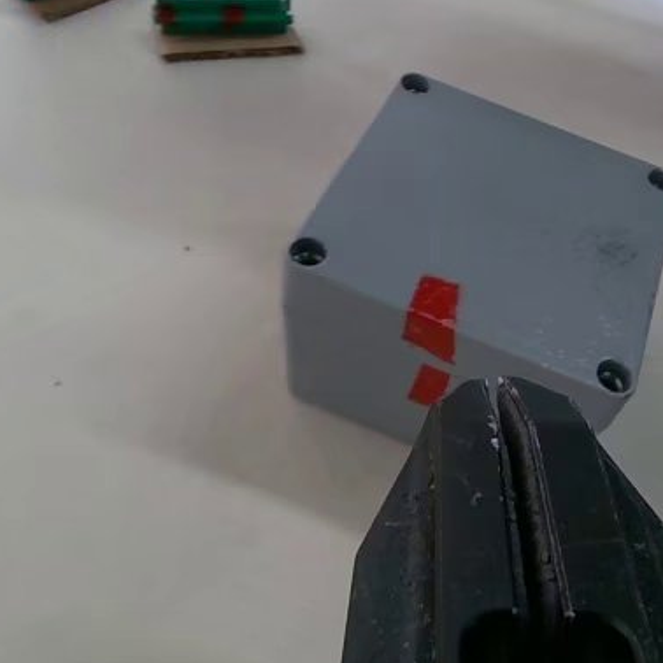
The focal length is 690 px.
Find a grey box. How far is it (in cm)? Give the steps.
Position in the image: (460, 190)
Endpoints: (310, 217), (642, 347)
Size in the image = sqrt((642 - 310)**2 + (347 - 217)**2) = 357 px
Actual size ~ 7.4 cm
Depth = focal length * actual size / size in the image = 690 * 7.4 / 357 = 14.3 cm
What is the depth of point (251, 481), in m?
0.170
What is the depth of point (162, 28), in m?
0.241
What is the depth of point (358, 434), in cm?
18.1
